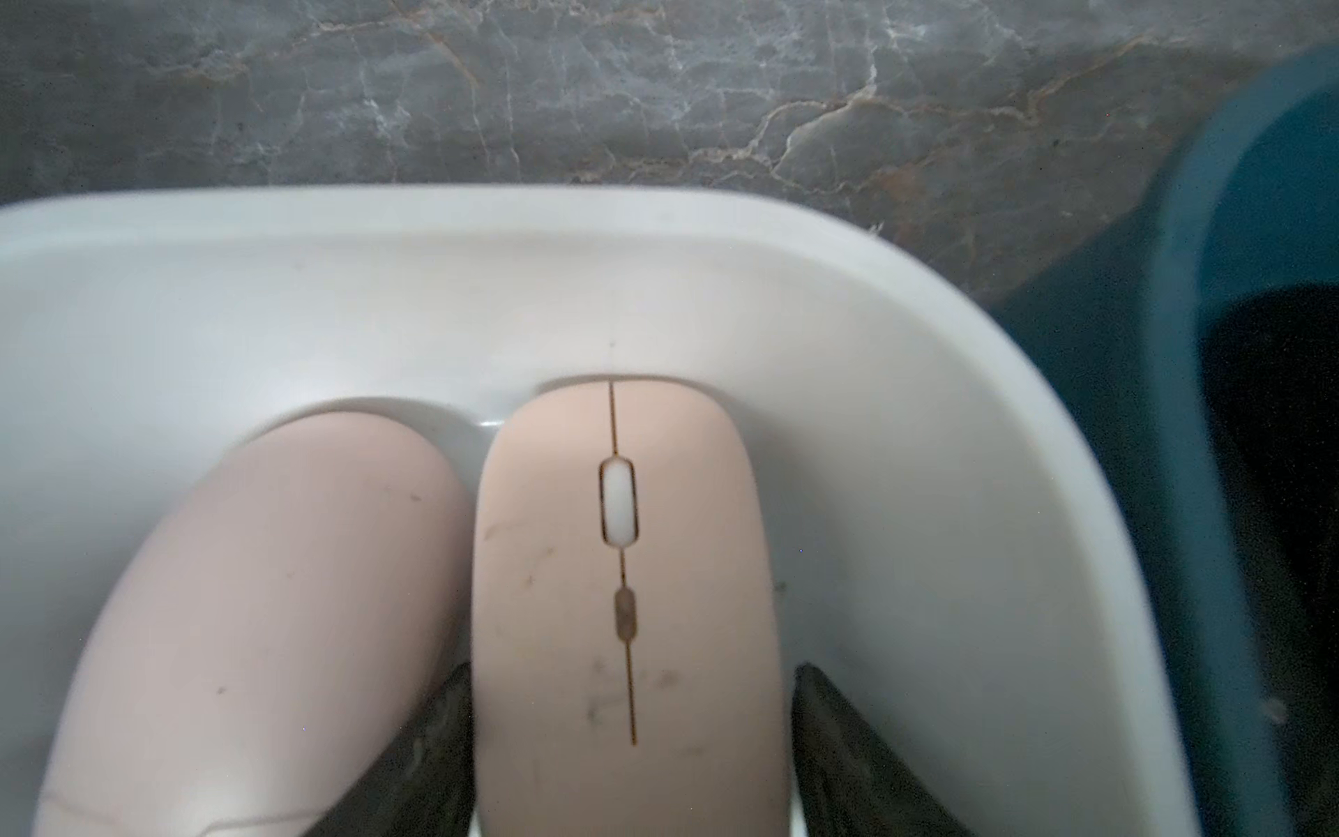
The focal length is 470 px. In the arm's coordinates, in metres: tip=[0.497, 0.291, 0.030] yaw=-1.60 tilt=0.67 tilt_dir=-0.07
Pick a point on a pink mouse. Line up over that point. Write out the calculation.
Pink mouse: pixel (624, 551)
Going straight down, the gripper lands at: (647, 686)
Gap right in the image ≈ -0.005 m
Gap up in the image ≈ 0.026 m
Image right, in the arm's axes = (cos(yaw), sin(yaw)) = (cos(-1.60), sin(-1.60)) = (-0.029, -1.000)
Image up, in the arm's axes = (-sin(yaw), cos(yaw)) = (1.000, -0.029)
Move = gap right × image right + gap up × image up = -0.005 × (-0.029, -1.000) + 0.026 × (1.000, -0.029) = (0.026, 0.004) m
Goal = tip + move = (0.497, 0.291) + (0.026, 0.004) = (0.523, 0.295) m
Distance to move = √(0.026² + 0.004²) = 0.026 m
Lined up already (within 0.02 m)? 0.026 ≥ 0.02, so no
